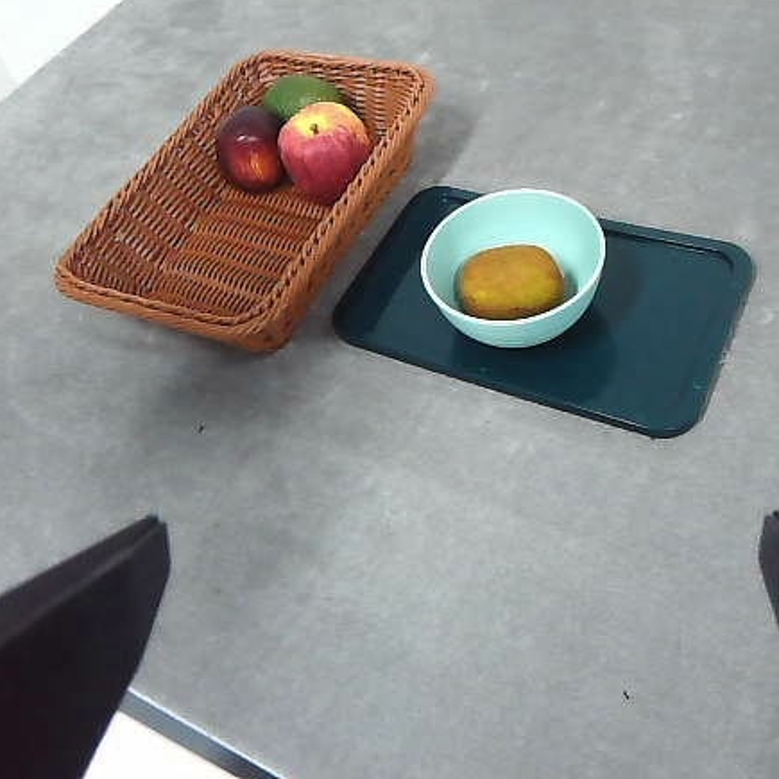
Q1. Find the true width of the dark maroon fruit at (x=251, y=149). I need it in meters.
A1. About 0.050 meters

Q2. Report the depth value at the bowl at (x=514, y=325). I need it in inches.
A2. About 19.4 inches

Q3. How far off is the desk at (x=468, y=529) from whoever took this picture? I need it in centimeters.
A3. About 47.3 centimeters

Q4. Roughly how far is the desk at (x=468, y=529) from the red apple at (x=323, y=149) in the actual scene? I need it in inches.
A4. About 12.1 inches

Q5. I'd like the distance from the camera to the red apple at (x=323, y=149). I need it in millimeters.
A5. About 606 millimeters

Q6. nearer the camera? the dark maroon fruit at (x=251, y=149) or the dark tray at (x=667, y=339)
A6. The dark tray

